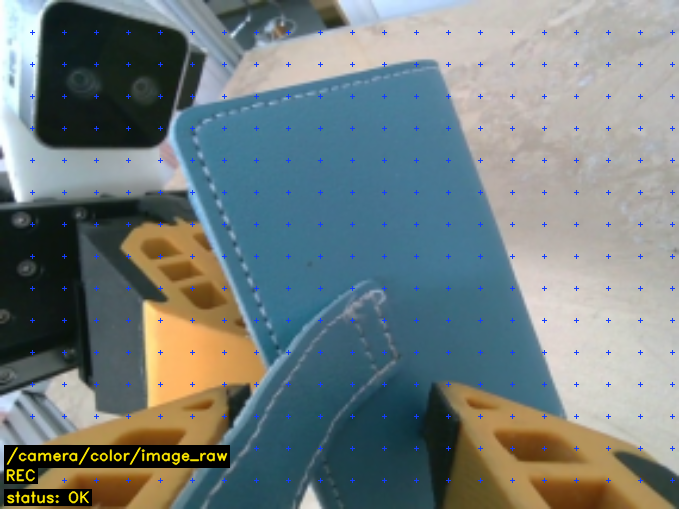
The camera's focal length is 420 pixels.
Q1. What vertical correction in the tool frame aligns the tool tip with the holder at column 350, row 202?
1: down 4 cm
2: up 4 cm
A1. 2

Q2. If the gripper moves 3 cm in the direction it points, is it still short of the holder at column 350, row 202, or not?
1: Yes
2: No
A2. 2

